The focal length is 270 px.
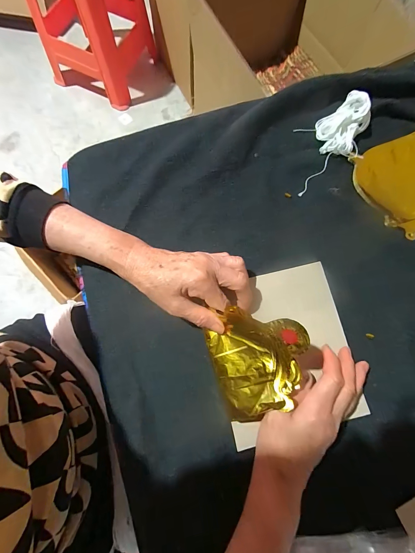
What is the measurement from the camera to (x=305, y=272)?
0.354 m

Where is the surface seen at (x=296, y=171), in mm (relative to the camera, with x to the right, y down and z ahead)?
(129, -153, 386)

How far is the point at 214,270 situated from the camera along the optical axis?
0.300 meters

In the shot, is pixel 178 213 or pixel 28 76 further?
pixel 28 76

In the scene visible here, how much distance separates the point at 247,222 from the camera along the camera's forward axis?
0.370m

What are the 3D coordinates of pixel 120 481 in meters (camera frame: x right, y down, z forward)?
(-0.129, 0.306, 0.396)

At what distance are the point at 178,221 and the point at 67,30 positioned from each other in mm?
1530

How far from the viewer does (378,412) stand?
0.317m

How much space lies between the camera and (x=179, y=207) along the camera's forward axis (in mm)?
370

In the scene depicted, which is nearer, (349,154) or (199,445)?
(199,445)

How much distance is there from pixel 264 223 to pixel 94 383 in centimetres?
36.7

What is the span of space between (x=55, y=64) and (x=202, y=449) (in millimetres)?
1591

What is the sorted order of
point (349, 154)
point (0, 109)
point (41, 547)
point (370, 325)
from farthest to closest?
point (0, 109) > point (349, 154) > point (370, 325) > point (41, 547)

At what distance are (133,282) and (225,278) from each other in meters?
0.104

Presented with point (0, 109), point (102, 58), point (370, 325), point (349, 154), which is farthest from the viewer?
point (0, 109)

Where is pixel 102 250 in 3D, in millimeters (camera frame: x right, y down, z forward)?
(-116, -29, 295)

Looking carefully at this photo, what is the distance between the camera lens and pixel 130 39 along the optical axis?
3.804 feet

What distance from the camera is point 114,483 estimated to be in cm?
39.6

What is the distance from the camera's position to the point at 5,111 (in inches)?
46.94

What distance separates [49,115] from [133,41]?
19.50 inches

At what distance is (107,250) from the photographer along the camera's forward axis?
29.5 centimetres

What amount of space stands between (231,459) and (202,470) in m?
0.035

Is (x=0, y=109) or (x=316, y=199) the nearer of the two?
(x=316, y=199)
